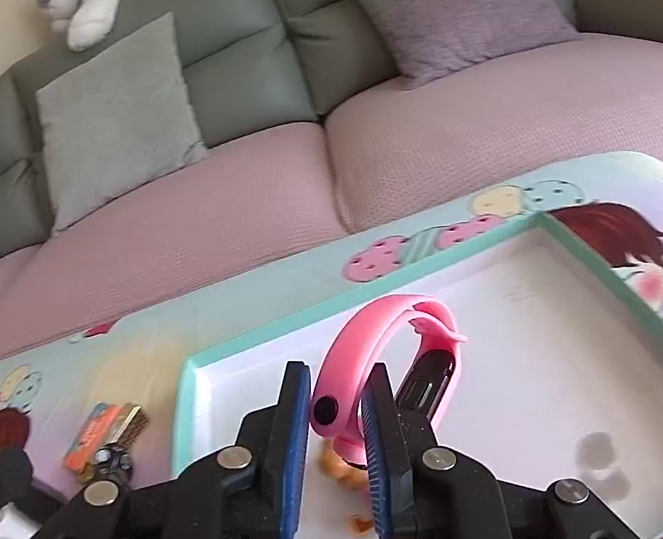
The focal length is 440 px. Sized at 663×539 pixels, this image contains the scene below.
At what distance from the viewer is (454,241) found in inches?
14.13

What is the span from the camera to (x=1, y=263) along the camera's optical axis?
37.64 inches

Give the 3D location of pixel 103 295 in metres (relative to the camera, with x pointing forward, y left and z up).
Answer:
(0.535, 0.309, -0.036)

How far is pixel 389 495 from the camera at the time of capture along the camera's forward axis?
0.231ft

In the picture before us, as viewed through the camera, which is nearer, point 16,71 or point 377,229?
point 377,229

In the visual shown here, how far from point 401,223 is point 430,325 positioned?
11.09 inches

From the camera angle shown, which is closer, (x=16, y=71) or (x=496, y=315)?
(x=496, y=315)

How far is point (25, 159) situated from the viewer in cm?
100.0

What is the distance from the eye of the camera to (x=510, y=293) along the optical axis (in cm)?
28.9

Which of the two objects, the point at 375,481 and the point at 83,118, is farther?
the point at 83,118

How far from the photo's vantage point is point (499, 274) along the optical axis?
305 millimetres

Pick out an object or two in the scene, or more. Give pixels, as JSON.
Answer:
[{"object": "pink band", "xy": [394, 328]}]

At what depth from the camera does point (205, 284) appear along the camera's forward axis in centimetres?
47.7

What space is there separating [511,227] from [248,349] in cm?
21.5

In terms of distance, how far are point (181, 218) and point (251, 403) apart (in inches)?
16.25

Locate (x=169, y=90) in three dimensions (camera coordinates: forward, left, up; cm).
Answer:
(82.7, 34.4, 37.9)

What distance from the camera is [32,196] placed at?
0.999 meters

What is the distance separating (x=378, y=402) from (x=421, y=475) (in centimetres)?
2.6
